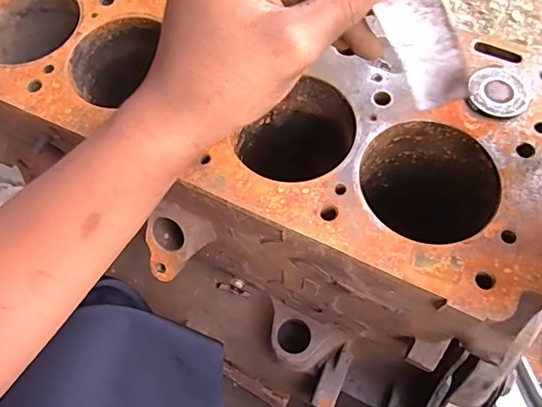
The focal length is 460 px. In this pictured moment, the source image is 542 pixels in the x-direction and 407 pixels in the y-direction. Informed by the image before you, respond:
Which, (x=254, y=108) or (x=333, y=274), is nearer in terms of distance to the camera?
(x=254, y=108)

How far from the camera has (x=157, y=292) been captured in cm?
53.6

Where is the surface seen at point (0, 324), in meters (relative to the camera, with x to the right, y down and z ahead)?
(-0.137, 0.061, 0.234)

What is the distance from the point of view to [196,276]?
0.508 meters

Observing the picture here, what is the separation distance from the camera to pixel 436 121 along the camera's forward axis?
0.931 ft

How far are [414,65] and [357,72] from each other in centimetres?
6.5

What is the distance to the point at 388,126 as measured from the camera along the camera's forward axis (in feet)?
0.935

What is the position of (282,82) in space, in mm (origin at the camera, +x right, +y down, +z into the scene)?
(5, -53, 201)

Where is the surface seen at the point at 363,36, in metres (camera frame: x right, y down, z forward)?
(0.047, -0.085, 0.233)

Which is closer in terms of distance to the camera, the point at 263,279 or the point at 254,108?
the point at 254,108

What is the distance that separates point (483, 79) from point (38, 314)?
0.959 feet

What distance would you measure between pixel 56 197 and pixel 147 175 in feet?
0.160

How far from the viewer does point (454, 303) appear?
0.242 meters

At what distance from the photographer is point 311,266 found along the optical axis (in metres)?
0.303

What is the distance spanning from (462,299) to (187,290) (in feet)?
1.113

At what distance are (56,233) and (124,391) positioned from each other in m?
0.142

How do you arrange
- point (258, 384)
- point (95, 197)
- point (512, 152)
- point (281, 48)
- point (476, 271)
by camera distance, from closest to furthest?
point (281, 48)
point (95, 197)
point (476, 271)
point (512, 152)
point (258, 384)

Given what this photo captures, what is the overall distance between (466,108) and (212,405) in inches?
11.77

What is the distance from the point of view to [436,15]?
22.6 cm

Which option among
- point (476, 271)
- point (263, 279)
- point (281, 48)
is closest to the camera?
point (281, 48)

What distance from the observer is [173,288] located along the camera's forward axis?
52.7cm

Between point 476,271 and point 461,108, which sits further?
point 461,108

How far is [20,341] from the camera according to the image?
245 millimetres
